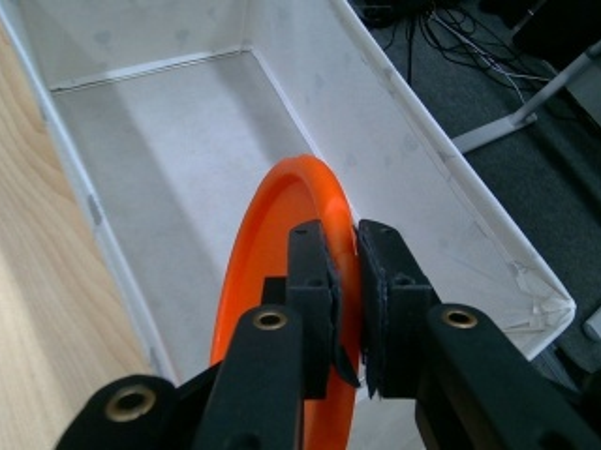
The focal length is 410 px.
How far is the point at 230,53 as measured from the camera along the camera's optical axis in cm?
55.0

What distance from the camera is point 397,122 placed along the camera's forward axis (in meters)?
0.394

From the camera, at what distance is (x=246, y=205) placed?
473 millimetres

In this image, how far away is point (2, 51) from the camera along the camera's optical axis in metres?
0.477

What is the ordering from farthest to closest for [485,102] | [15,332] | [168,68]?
[485,102]
[168,68]
[15,332]

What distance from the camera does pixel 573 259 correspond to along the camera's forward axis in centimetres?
151.7

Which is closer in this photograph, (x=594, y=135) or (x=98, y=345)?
(x=98, y=345)

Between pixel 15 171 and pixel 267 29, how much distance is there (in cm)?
33.3

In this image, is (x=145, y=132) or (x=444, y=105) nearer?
(x=145, y=132)

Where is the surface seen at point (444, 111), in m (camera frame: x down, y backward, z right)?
(-0.470, -1.673, 0.594)

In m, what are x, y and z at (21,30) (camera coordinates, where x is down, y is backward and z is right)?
(-0.184, -0.388, -0.264)

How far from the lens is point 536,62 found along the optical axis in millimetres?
1910

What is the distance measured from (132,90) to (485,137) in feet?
4.916

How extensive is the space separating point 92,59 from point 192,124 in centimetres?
12.7

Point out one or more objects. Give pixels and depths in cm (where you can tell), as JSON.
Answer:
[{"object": "plate", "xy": [277, 261]}, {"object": "box", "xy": [192, 169], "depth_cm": 47.2}]

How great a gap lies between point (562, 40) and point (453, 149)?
182.3 cm

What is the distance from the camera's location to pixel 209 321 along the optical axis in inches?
16.32

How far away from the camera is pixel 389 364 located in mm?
80
